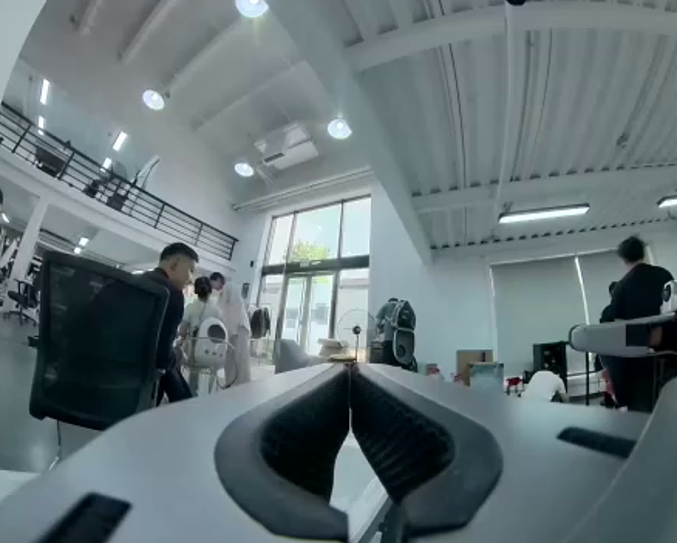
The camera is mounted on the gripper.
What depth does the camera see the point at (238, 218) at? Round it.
About 800 cm

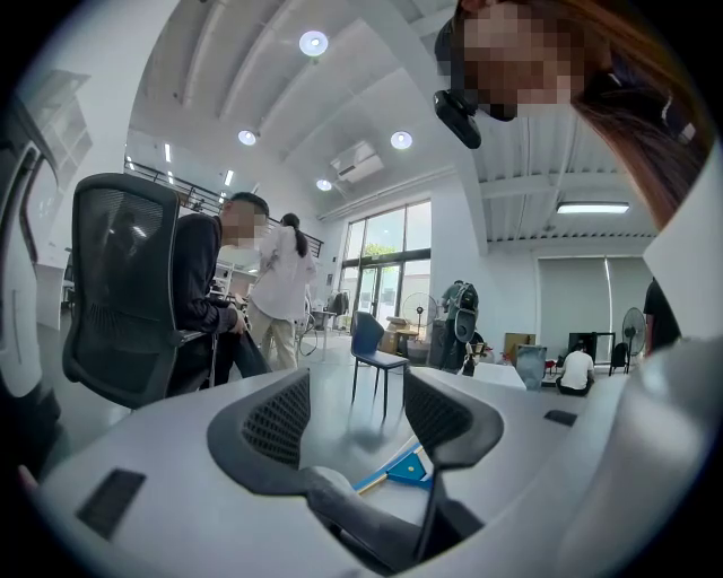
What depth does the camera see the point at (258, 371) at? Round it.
About 78 cm

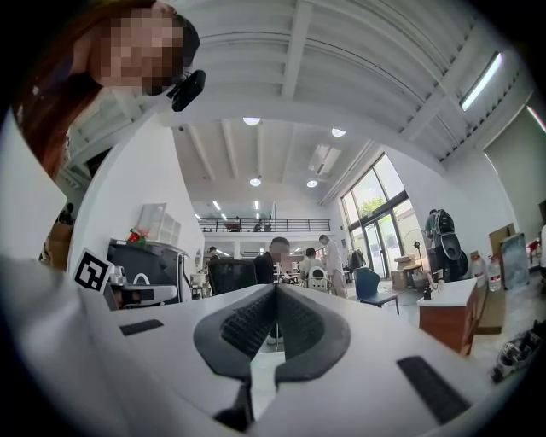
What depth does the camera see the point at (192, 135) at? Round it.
About 446 cm

